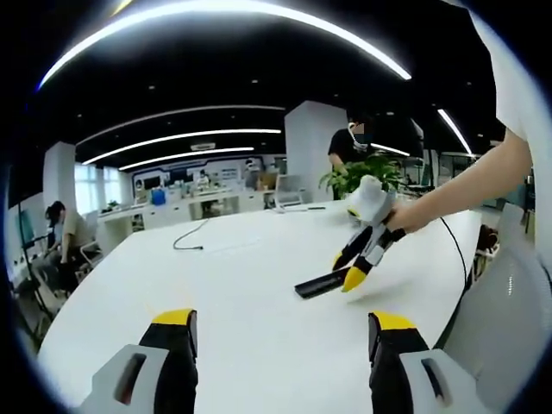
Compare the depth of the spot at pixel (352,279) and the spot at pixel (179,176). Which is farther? The spot at pixel (179,176)
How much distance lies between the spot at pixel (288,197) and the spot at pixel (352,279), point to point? ~2.71 m
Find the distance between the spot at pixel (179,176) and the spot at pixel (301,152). ~3.45 m
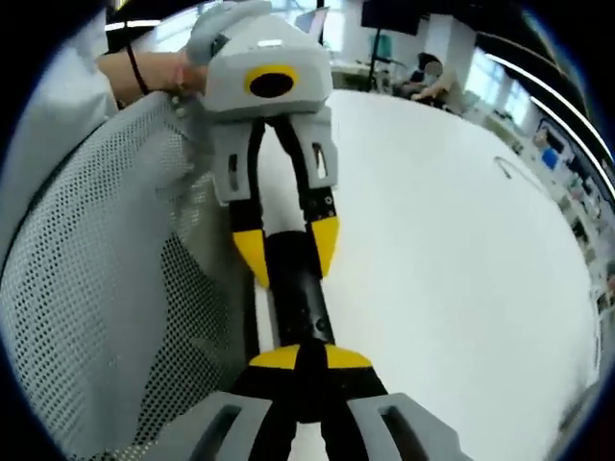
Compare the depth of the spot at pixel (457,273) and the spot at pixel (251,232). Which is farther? The spot at pixel (457,273)
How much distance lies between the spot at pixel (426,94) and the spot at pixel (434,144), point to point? ~1.88 m
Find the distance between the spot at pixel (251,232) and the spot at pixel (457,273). ~0.20 m
